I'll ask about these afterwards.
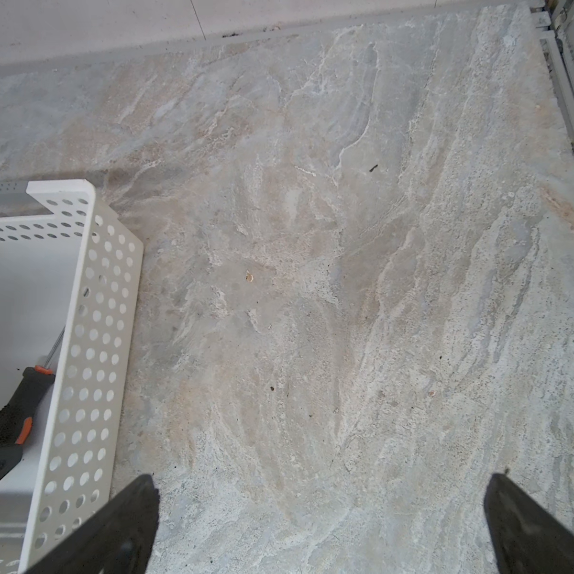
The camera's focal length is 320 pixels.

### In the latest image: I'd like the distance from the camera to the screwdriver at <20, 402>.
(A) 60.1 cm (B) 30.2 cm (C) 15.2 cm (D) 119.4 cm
B

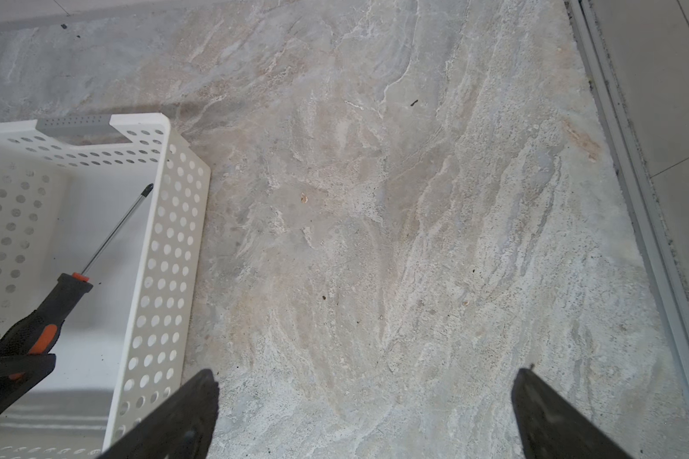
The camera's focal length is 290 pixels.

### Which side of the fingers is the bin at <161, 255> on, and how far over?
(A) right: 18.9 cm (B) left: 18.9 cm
B

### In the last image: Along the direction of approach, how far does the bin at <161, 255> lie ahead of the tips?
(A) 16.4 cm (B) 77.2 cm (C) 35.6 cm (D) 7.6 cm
A

